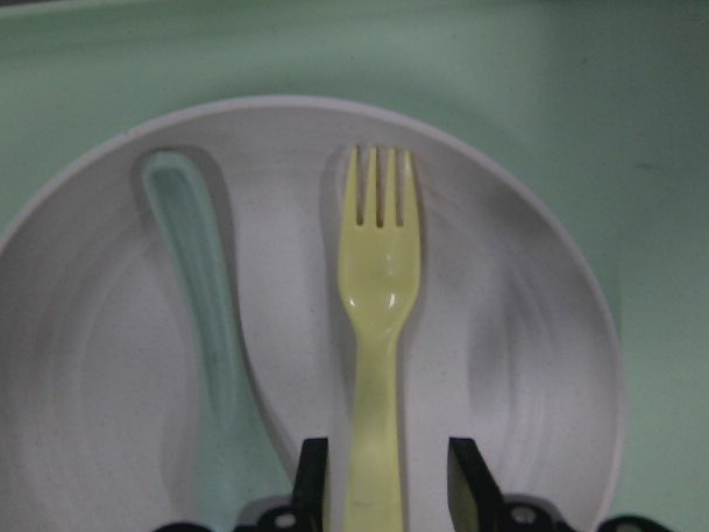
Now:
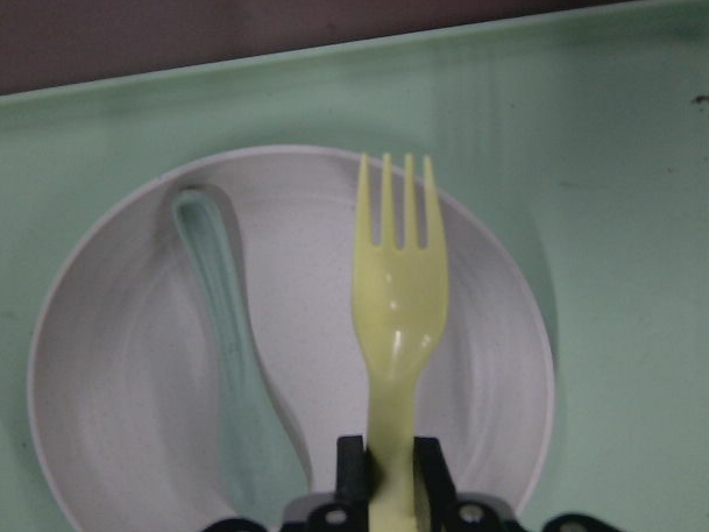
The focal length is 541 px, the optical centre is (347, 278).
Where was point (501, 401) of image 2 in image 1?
[549, 432]
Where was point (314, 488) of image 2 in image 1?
hidden
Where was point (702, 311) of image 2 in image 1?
out of view
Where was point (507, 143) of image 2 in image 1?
[574, 110]
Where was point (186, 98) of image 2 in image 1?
[167, 34]
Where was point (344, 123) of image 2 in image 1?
[369, 76]
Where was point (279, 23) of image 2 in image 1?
out of view
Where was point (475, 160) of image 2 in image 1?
[533, 129]
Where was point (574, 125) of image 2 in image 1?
[660, 89]
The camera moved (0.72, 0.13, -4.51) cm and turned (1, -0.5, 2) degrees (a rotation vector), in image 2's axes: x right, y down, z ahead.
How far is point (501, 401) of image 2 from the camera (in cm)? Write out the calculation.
In image 1: (549, 432)
Lens distortion: small
With the camera's turn undone = (549, 432) rotated by (-1, 0.5, -2) degrees = (561, 435)
Disparity in x = 561 − 501 = 60 px
Pixels from centre = 561 − 347 = 214 px
Depth = (focal length × move right − pixels from centre × move ahead) / disparity = (541 × 0.72 − 214 × (-4.51)) / 60 = (389.52 − (-965.14)) / 60 = 1354.66 / 60 = 22.6 cm
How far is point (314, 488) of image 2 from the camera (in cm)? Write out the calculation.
In image 1: hidden, so can't triangulate
Estimated depth ≈ 23.3 cm
